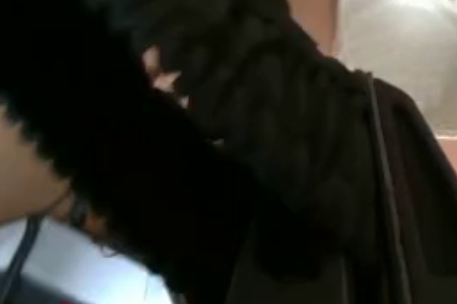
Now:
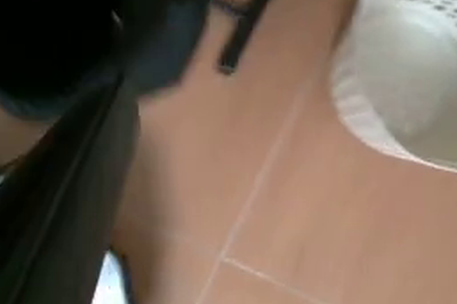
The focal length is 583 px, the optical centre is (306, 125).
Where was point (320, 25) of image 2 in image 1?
[317, 23]
